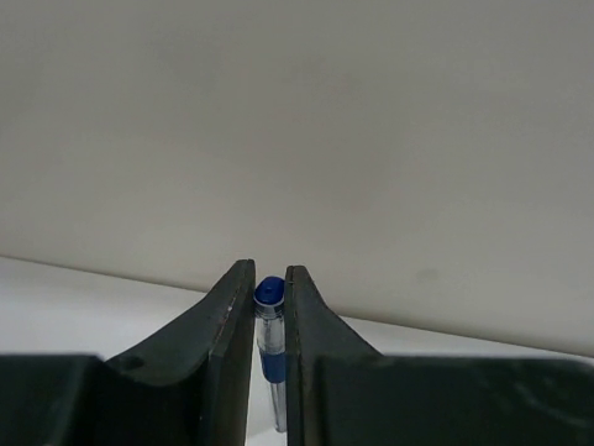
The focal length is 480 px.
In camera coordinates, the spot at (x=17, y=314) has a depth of 44.7 centimetres.
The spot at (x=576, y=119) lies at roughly 32.4 centimetres from the camera.
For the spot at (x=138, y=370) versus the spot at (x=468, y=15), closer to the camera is the spot at (x=138, y=370).
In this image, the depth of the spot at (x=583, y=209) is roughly 38.2 centimetres.
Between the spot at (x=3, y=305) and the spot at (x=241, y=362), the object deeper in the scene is the spot at (x=3, y=305).
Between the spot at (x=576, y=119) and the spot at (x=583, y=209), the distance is 9.2 centimetres.
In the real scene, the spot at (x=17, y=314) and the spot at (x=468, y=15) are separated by 45.1 centimetres, point to point.
